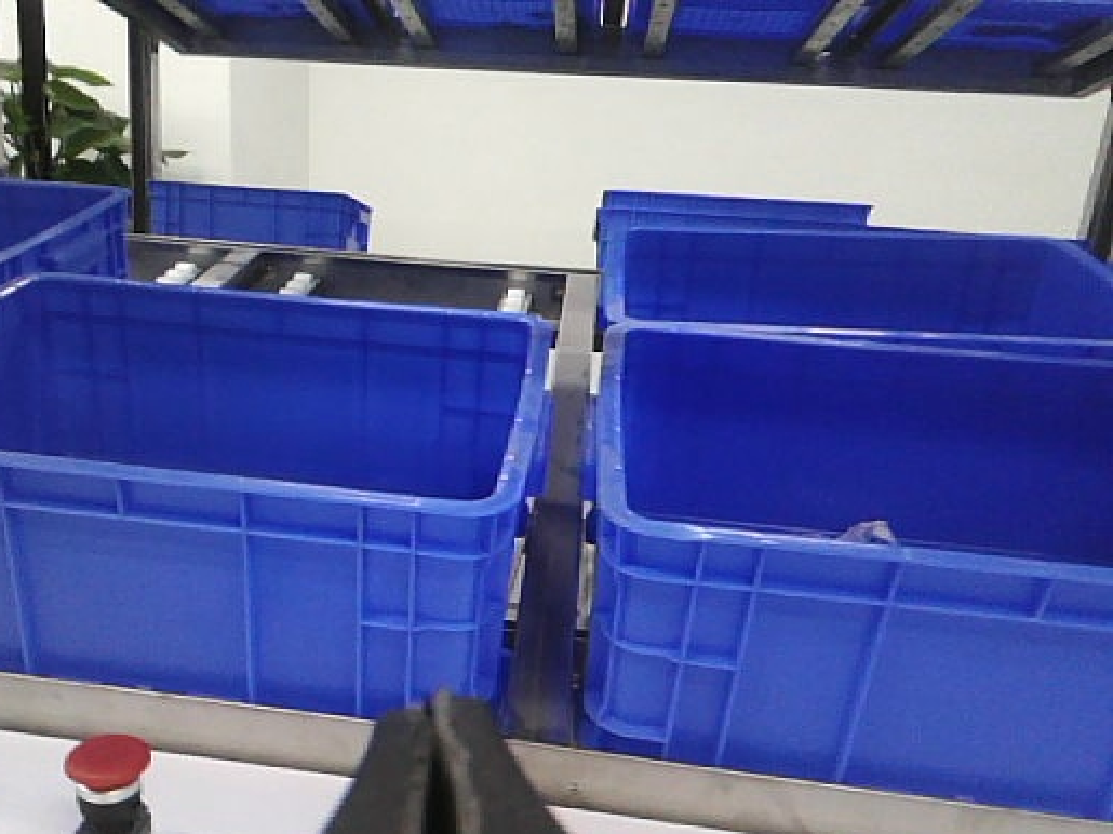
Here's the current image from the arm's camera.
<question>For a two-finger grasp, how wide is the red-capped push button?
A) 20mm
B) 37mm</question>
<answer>B) 37mm</answer>
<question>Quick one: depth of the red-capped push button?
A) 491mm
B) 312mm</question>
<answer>A) 491mm</answer>
